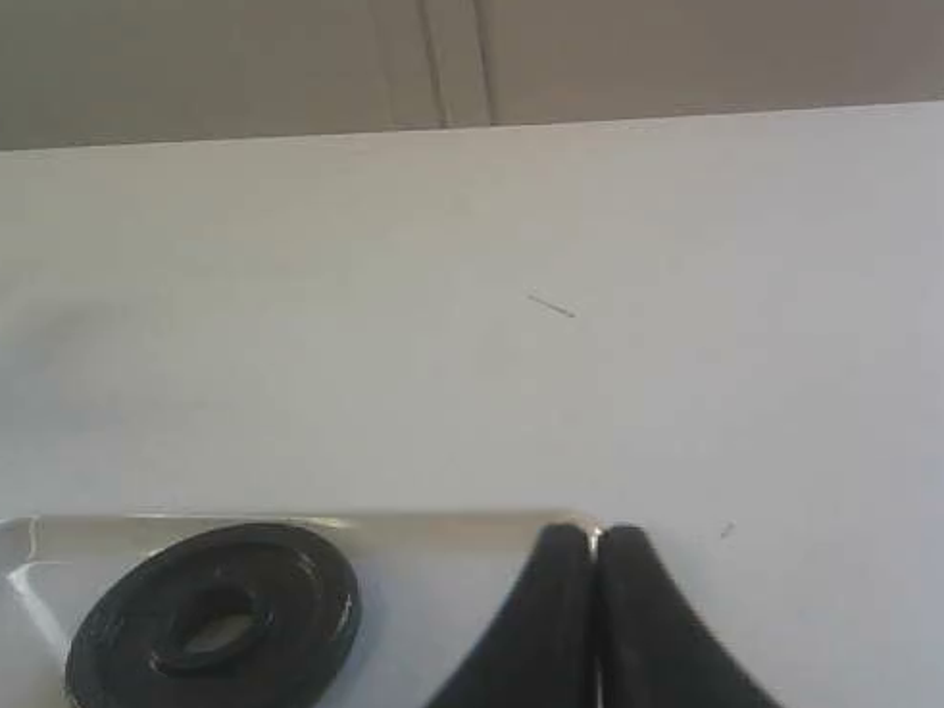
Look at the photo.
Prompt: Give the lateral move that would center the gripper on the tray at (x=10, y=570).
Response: Close to 210 millimeters left.

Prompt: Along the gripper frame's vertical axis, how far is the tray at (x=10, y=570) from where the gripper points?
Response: It's 131 millimeters down in the gripper's frame.

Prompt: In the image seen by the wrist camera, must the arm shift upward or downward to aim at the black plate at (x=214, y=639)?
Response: Should be down.

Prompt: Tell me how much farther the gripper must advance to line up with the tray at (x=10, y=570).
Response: 202 millimeters from the fingertips.

